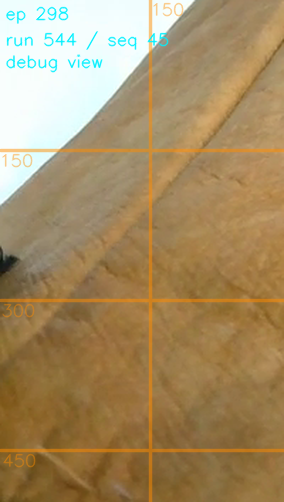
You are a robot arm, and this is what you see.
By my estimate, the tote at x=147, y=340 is 11.7 cm from the camera.
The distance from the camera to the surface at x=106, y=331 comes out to 11.7 cm.
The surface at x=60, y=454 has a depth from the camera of 9.6 cm.
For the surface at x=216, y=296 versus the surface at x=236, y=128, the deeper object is the surface at x=236, y=128.
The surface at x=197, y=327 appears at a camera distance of 11.9 cm.
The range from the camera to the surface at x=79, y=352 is 11.3 cm.
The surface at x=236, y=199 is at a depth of 14.3 cm.
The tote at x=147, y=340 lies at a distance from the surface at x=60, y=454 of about 3.0 cm.
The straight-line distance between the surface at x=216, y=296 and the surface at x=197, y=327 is 0.8 cm.
